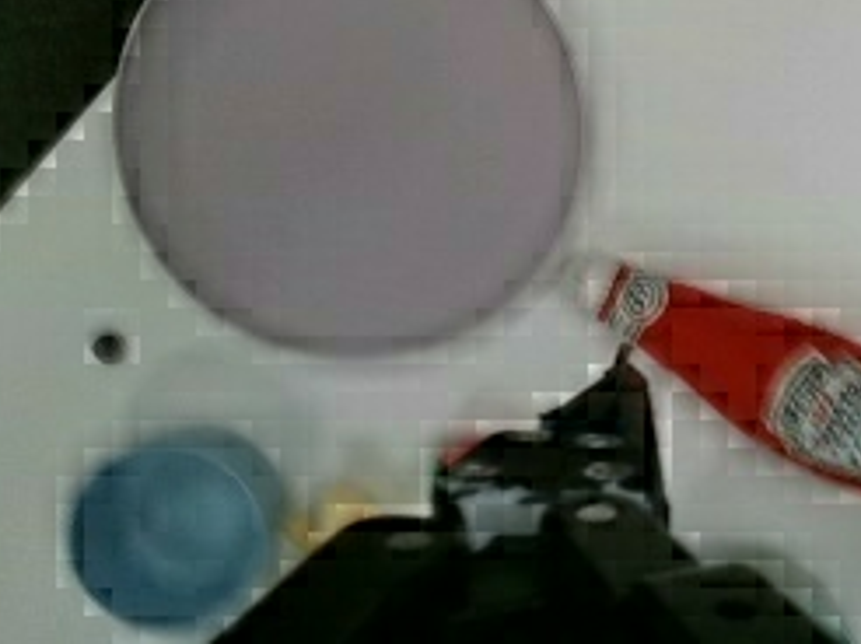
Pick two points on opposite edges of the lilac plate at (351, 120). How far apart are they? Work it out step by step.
Physical size ≈ 25.5 cm
Edges: (113, 122), (582, 122)
Size in pixels = 582 − 113 = 469 px
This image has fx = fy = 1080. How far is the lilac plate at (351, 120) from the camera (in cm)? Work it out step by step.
Depth = focal length × physical size ÷ size in pixels = 1080 × 25.5 ÷ 469 = 58.7 cm
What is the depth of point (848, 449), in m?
0.561
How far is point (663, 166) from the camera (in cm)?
60.2
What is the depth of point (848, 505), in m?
0.603
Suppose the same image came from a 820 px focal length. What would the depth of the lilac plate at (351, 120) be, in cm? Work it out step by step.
Depth = focal length × physical size ÷ size in pixels = 820 × 25.5 ÷ 469 = 44.6 cm
